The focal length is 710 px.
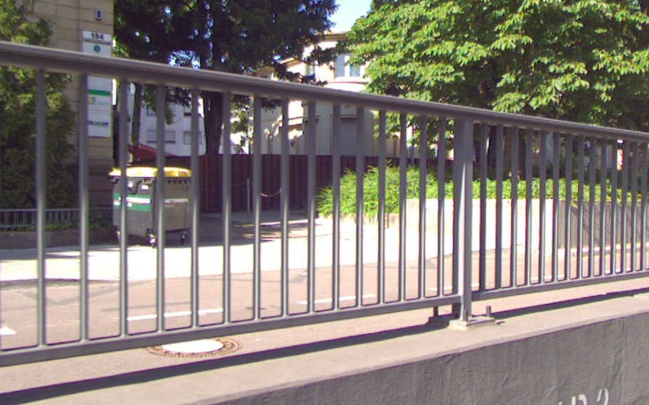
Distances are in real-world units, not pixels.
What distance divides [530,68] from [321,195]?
13.4 meters

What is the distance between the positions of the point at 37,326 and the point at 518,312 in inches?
178

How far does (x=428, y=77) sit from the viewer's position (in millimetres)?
16255

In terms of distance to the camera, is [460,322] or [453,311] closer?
[460,322]

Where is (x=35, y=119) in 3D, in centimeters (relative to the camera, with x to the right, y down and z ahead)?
(-481, -134, 1180)

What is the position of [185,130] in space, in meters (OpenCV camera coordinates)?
(-13.90, -6.91, 70.56)

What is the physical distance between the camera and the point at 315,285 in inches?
333

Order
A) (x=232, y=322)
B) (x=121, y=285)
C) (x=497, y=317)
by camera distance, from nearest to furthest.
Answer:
(x=232, y=322) < (x=497, y=317) < (x=121, y=285)

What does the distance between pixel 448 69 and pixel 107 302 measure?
33.3ft

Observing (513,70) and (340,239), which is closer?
(340,239)

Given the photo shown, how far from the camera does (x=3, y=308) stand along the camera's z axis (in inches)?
254

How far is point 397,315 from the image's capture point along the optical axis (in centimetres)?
680

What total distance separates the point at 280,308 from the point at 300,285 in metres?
1.62

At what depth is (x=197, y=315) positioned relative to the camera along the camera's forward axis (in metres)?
6.53

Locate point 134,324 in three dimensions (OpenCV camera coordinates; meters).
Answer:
(-1.63, 1.01, 6.03)

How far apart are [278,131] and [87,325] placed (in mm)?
39892

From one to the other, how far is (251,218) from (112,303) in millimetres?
12351

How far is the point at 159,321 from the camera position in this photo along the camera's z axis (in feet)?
20.2

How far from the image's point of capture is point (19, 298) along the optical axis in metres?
7.12

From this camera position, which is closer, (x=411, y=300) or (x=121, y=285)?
(x=411, y=300)

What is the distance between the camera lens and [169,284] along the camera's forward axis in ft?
27.7

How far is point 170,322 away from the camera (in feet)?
20.1

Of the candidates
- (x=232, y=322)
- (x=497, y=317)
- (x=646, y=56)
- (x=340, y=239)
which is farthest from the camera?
(x=646, y=56)
